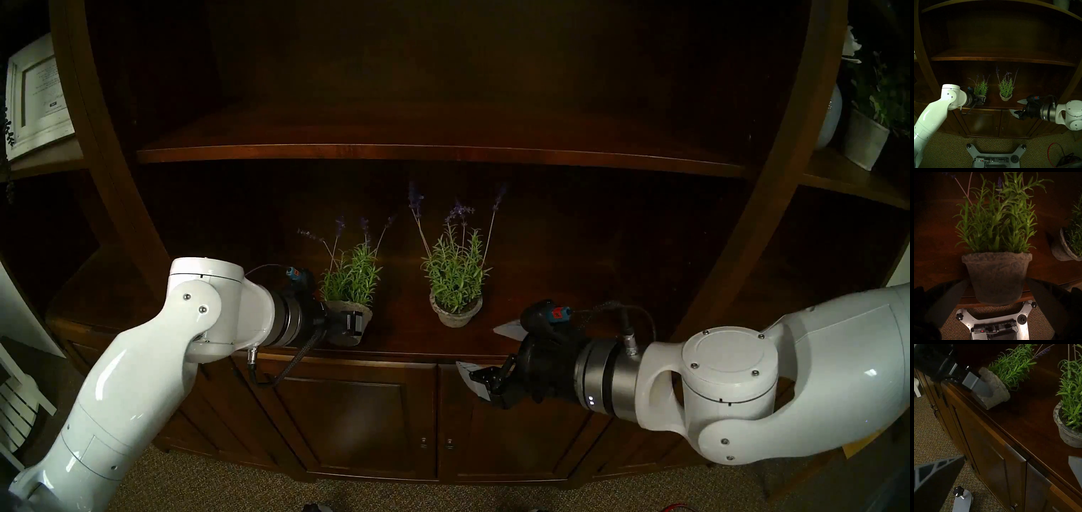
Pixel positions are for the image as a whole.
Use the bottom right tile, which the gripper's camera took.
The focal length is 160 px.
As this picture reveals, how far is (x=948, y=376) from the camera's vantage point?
0.271 metres

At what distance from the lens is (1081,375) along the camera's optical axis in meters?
0.198

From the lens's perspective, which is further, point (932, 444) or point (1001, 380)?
point (932, 444)

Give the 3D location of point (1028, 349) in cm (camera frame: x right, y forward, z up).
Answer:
(6.8, 33.5, 17.8)

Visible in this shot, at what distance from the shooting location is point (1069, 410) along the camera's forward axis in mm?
234

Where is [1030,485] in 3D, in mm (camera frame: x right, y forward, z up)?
(68, 329, -124)

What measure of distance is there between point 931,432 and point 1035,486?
1328 mm

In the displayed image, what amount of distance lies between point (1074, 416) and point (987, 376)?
19.8 centimetres

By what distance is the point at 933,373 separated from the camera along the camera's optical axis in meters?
0.277

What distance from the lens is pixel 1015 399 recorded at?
1.338 feet

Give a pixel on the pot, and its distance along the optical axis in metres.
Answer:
[994, 389], 0.336 metres

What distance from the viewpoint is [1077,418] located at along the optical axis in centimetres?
22.9

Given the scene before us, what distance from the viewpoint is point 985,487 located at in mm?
1042

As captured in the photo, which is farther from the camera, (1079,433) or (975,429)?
(975,429)

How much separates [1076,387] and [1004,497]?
56.0 cm

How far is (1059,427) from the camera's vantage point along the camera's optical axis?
10.16 inches

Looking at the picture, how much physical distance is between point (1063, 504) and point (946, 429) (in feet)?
3.176

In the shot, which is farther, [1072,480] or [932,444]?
[932,444]
